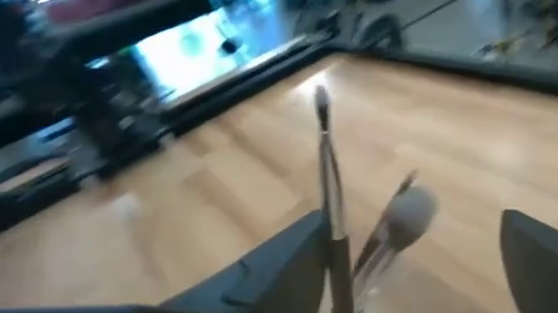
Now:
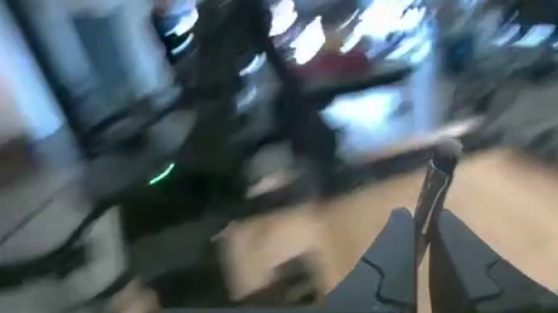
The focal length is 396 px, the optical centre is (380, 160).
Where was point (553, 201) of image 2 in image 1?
[398, 96]
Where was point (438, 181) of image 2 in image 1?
moved
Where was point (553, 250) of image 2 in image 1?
[404, 151]
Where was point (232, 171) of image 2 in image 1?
moved
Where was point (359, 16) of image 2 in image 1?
out of view
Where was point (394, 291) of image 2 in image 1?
on the gripper
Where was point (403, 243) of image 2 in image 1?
on the gripper
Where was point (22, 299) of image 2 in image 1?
out of view
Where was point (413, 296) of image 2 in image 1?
on the gripper
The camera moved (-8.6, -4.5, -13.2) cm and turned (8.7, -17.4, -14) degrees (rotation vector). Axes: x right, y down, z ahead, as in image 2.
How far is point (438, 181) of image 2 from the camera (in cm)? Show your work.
Same point in image 1: it moved, so can't triangulate
Depth by eye ≈ 10.3 cm
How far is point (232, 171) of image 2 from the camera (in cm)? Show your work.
Same point in image 1: it moved, so can't triangulate
Depth by eye ≈ 39.7 cm
